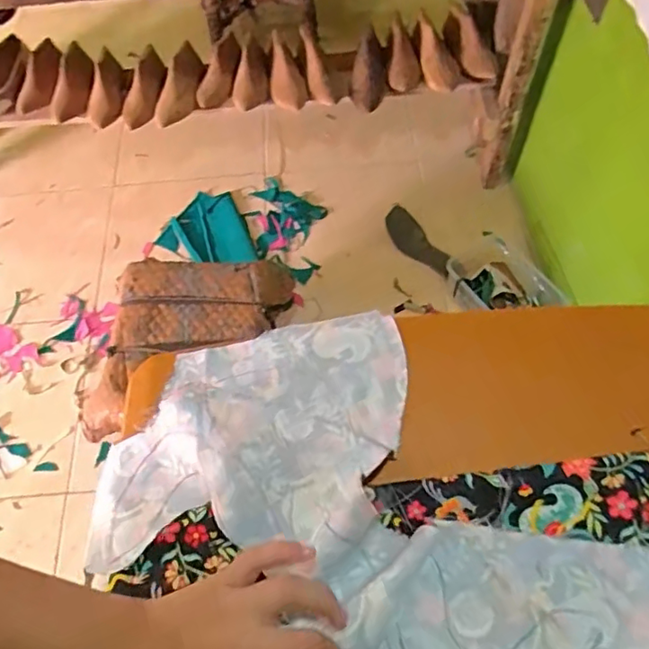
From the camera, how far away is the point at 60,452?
1168mm

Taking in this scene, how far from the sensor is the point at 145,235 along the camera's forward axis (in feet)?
4.664

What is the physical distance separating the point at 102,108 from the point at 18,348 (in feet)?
1.857

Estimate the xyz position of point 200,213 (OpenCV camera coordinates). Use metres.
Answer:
(-0.303, -0.270, 1.406)

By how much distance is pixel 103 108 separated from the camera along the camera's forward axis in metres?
1.287

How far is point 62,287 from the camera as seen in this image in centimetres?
135.0

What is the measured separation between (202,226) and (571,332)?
1.083 metres

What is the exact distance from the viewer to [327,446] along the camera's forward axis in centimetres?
39.7

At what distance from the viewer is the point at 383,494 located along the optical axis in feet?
1.282

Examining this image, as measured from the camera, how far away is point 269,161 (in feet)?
4.839

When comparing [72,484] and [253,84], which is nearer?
[72,484]

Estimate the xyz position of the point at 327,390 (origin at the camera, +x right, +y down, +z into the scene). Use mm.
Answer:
(2, 50, 440)

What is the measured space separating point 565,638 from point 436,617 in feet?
0.260

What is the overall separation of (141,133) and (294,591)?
4.519 ft

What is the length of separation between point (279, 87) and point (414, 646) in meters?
1.148

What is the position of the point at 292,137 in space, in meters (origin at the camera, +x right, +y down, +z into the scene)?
(-0.082, -0.481, 1.482)

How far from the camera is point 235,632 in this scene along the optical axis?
30.0cm

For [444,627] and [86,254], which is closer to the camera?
[444,627]

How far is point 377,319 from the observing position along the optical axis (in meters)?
0.471

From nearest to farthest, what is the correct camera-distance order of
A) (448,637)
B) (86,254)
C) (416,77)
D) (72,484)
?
1. (448,637)
2. (72,484)
3. (416,77)
4. (86,254)

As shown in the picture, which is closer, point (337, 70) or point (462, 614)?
point (462, 614)

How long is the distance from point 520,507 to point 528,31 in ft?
3.132

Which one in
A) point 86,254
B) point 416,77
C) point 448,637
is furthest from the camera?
point 86,254
